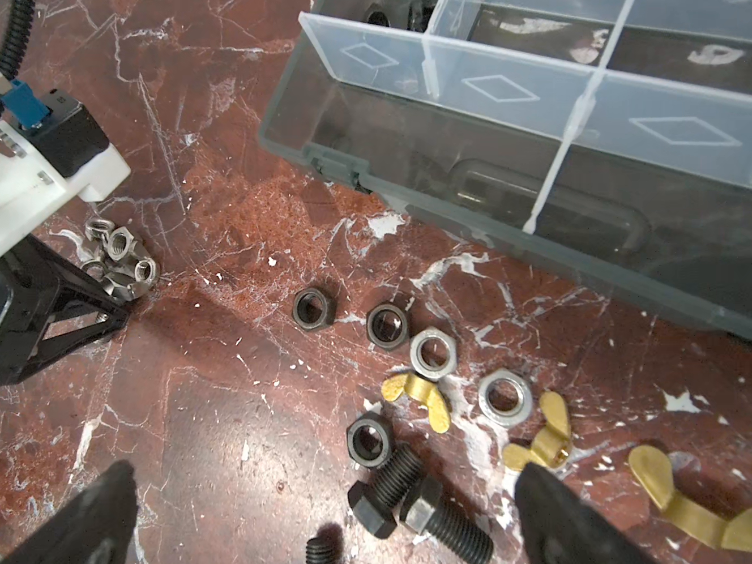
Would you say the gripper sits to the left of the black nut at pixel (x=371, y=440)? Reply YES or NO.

YES

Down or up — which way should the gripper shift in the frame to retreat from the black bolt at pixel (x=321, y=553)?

up

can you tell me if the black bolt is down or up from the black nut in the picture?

down

